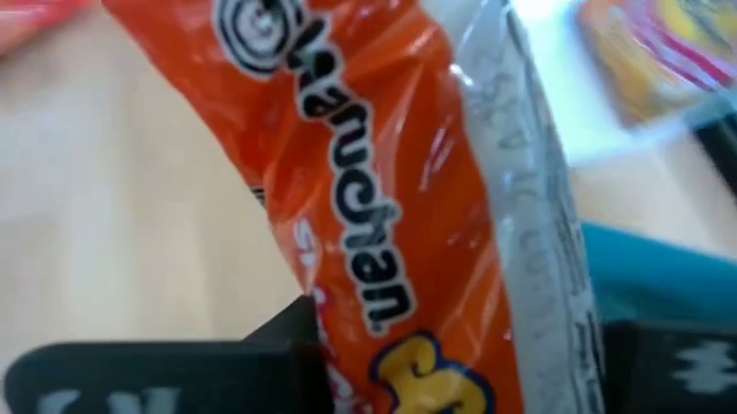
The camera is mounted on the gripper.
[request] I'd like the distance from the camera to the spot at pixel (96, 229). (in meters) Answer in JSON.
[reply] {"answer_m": 0.263}
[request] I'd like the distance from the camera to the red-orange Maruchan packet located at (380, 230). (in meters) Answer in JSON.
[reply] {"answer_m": 0.058}
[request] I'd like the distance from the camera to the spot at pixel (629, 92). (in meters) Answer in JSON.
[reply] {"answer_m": 0.270}
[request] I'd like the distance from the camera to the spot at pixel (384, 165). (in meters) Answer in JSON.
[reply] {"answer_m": 0.058}
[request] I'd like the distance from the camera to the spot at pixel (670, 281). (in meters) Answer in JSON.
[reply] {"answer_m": 0.209}
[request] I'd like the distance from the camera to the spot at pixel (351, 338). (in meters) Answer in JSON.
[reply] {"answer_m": 0.059}
